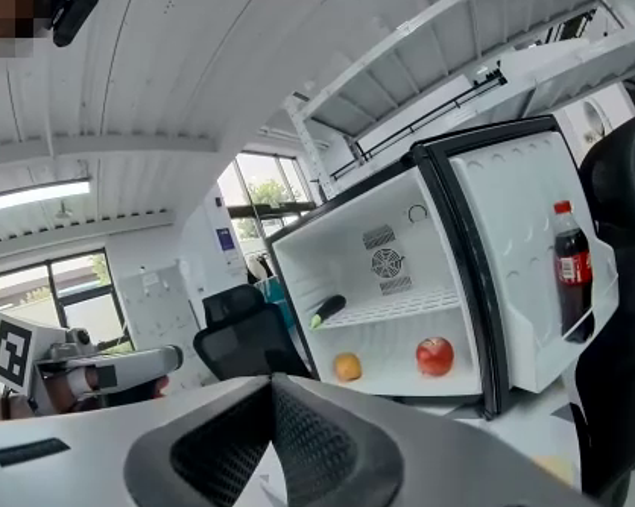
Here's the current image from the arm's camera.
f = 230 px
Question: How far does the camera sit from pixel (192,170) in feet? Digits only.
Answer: 9

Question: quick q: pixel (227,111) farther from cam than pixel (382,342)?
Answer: Yep

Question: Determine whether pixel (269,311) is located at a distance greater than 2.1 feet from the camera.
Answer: Yep

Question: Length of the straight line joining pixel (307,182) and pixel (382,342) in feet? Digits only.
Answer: 18

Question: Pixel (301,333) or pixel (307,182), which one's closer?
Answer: pixel (301,333)

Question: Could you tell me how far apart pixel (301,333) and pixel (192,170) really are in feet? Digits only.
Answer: 10

